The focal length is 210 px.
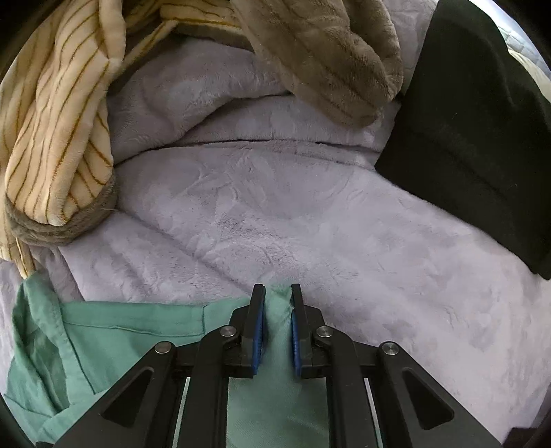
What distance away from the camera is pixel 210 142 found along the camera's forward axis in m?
0.161

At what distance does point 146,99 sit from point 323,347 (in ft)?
0.631

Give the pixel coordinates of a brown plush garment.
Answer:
(327, 58)

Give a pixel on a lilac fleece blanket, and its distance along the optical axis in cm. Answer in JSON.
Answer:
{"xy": [293, 214], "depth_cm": 14.8}

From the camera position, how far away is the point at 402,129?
15.7 centimetres

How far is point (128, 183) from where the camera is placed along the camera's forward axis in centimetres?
14.6

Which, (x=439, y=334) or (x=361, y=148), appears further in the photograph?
(x=361, y=148)

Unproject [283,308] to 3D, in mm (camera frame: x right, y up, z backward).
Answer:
(5, -40, -109)

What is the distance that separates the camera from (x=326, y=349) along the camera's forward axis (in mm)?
70

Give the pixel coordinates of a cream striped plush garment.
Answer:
(55,114)

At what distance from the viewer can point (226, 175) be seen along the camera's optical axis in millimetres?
150

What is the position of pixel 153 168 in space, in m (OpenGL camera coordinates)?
(-0.100, 0.054, -0.148)

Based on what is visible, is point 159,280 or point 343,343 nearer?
point 343,343

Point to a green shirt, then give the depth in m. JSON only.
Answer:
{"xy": [114, 340], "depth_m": 0.099}

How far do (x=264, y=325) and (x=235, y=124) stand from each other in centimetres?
15.0

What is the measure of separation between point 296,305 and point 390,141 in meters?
0.172

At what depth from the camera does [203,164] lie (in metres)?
0.152

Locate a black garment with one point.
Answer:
[482, 137]

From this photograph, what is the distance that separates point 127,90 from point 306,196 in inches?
6.60

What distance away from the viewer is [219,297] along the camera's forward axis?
12.5cm

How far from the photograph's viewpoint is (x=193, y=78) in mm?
118

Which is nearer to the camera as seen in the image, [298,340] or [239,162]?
[298,340]
